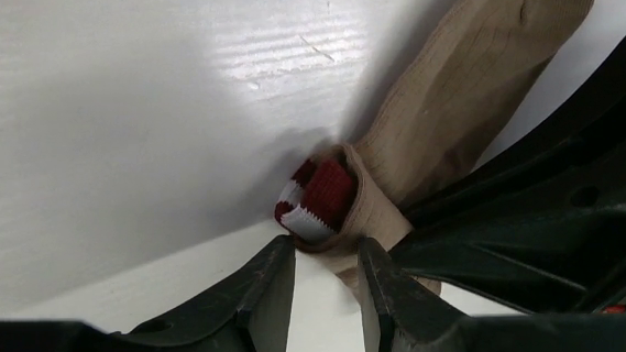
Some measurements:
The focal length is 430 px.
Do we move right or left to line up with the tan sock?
Going by the photo, right.

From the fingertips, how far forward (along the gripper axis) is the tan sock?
6.9 cm more.

